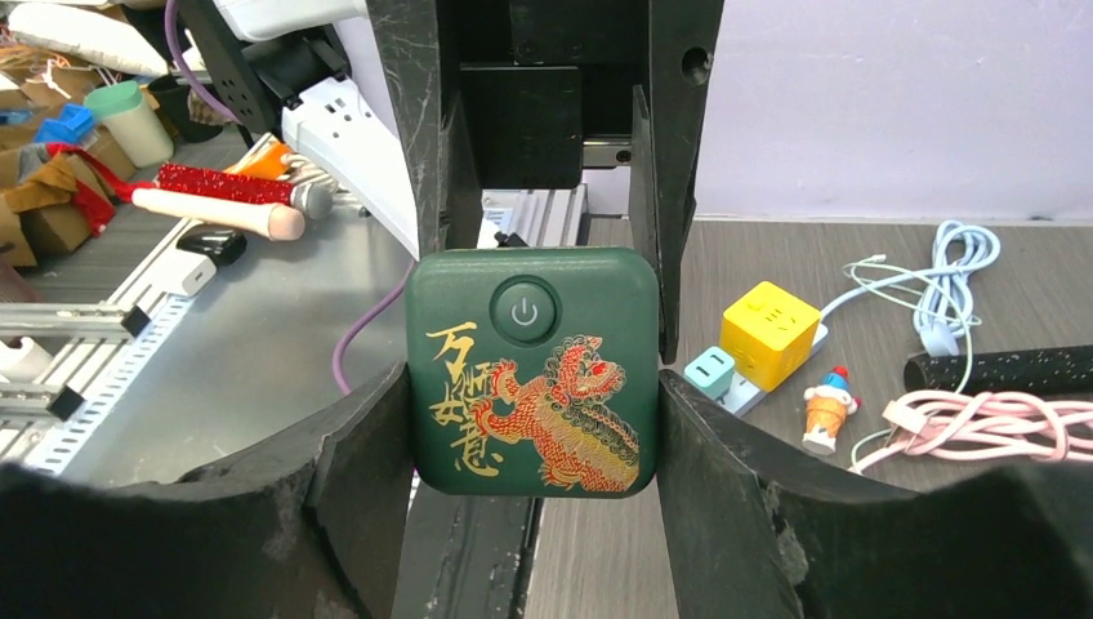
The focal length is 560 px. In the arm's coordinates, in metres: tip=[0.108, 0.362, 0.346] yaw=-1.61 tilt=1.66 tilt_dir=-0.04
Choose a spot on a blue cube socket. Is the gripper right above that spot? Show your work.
Blue cube socket: pixel (708, 370)
Going straight down, the gripper lands at: (538, 374)
Error right in the picture: about 0.113 m
Error up in the picture: about 0.196 m
Picture right, in the arm's axes = (cos(yaw), sin(yaw)) = (cos(-1.61), sin(-1.61)) = (-0.039, -0.999)
Picture up, in the arm's axes = (-sin(yaw), cos(yaw)) = (0.999, -0.039)
Move = error right * picture right + error up * picture up = 0.113 * (-0.039, -0.999) + 0.196 * (0.999, -0.039) = (0.191, -0.121) m
Goal = tip + move = (0.108, 0.362) + (0.191, -0.121) = (0.299, 0.241) m
Length of the move = sqrt(0.191^2 + (-0.121)^2) = 0.226 m
Lined up (within 0.02 m)? 0.226 >= 0.02, so no
